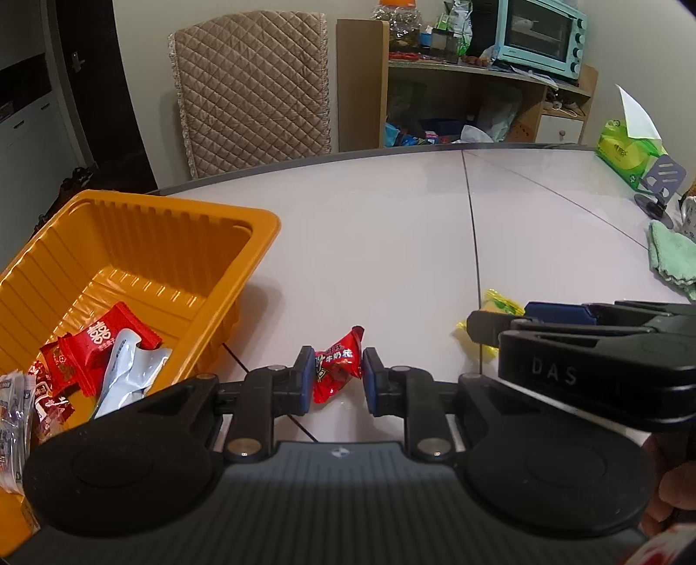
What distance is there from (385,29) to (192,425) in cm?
80.7

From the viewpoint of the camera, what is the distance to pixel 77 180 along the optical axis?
6.167ft

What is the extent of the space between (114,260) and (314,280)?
0.587 feet

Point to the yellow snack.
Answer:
(500,304)

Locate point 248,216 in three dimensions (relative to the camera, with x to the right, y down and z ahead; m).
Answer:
(-0.052, -0.033, 0.177)

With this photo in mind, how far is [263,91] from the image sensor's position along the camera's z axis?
2.545 feet

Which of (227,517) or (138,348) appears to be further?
(138,348)

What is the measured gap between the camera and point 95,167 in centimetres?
212.6

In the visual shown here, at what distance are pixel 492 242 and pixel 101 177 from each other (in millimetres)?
2797

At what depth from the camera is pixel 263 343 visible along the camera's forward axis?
0.197 m

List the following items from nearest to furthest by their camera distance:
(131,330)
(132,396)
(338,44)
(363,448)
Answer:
(363,448) < (132,396) < (131,330) < (338,44)

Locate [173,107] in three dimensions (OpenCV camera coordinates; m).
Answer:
(-0.578, -0.584, 0.914)

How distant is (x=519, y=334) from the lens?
0.382ft

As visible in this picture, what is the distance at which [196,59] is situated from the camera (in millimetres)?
661

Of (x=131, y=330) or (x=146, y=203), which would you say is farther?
(x=146, y=203)

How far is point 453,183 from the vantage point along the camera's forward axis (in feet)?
1.088

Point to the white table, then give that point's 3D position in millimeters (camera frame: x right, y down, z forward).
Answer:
(391, 243), at (43, -26, 262)

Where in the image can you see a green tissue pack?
(622,152)

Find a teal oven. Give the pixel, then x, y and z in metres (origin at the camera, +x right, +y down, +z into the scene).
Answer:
[543, 34], at (0.710, -0.838, 0.718)

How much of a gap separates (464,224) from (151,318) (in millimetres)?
273

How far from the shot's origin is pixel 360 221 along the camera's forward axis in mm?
282

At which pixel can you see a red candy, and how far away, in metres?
[336, 370], 0.148 metres
